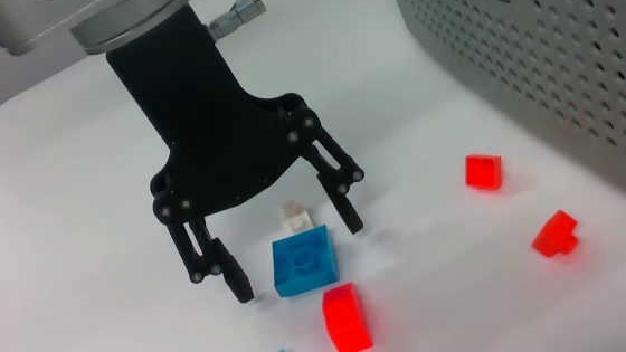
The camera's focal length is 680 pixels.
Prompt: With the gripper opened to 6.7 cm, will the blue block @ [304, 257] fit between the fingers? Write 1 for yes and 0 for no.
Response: 1

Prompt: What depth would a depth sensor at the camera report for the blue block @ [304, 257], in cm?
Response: Around 35.2 cm.

